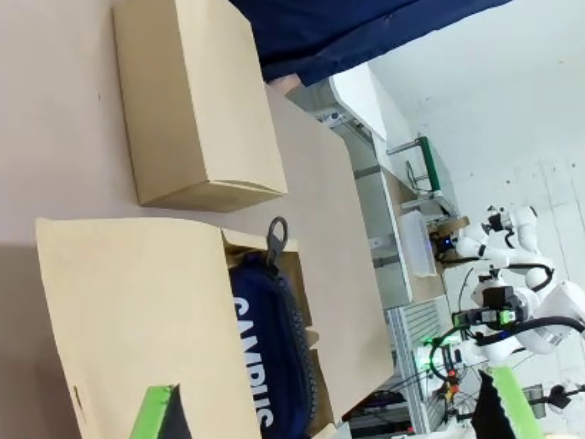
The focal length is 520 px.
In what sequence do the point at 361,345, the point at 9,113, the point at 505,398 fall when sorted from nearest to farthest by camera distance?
1. the point at 505,398
2. the point at 9,113
3. the point at 361,345

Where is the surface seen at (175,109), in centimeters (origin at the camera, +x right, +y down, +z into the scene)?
(-11.3, -10.7, 48.8)

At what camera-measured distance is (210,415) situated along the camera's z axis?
15.05 inches

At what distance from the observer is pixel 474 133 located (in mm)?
3479

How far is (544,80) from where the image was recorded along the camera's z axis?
3.32 metres

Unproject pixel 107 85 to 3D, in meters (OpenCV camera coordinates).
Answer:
(-0.190, -0.141, 0.503)

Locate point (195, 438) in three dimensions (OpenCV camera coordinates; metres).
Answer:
(-0.073, 0.160, 0.355)

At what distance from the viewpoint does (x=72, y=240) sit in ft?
1.03

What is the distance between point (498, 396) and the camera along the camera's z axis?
0.12 metres

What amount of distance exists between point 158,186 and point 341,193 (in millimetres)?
704

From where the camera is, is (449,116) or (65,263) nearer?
(65,263)

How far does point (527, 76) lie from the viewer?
11.059 ft

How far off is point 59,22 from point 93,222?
0.25 metres

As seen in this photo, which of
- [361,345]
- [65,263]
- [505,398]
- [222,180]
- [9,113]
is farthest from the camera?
[361,345]

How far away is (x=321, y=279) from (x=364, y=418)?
1859 mm

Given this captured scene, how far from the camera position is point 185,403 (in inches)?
14.11

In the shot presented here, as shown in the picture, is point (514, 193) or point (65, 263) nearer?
point (65, 263)

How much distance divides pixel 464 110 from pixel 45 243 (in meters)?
3.58

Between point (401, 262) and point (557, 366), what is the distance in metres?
1.64

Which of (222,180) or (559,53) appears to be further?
(559,53)

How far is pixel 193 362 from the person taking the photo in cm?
38.5

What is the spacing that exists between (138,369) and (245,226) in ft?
1.27

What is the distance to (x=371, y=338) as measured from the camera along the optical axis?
110.6 cm
